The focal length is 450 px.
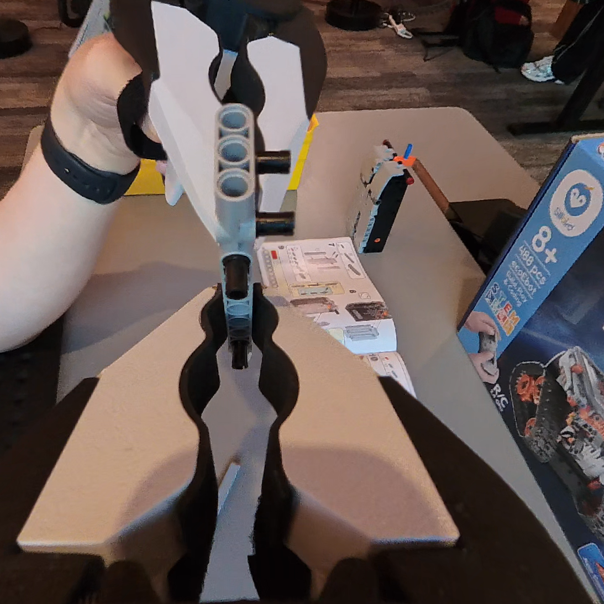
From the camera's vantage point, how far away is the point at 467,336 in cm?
49.3

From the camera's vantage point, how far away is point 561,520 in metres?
0.381

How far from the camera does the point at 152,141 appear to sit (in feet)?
0.640

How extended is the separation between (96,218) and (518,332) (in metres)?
0.368

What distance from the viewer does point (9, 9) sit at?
9.138ft

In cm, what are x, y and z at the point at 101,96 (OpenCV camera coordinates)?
(-9.8, -9.9, 21.2)

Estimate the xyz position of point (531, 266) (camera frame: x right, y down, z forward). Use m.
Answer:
(0.184, -0.028, 0.395)

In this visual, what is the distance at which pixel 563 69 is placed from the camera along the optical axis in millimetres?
2776

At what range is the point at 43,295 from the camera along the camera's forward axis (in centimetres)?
35.7

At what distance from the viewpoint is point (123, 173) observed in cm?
28.4

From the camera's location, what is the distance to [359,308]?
492mm

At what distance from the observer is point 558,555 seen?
2.58 inches

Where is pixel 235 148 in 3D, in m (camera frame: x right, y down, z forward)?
(-0.013, -0.029, 0.085)

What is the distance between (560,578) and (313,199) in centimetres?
60.8
